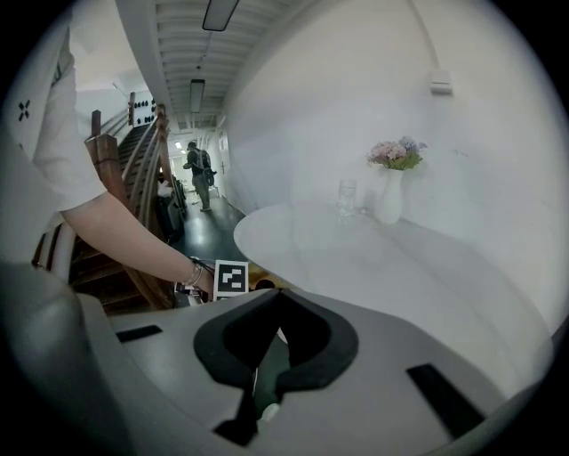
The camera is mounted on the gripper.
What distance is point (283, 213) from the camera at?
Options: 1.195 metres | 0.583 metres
0.583 metres
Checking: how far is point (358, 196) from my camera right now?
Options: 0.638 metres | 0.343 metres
0.638 metres
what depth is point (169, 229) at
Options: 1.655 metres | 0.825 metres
1.655 metres
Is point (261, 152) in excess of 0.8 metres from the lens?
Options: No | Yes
Yes
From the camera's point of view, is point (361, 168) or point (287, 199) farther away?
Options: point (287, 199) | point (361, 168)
point (287, 199)
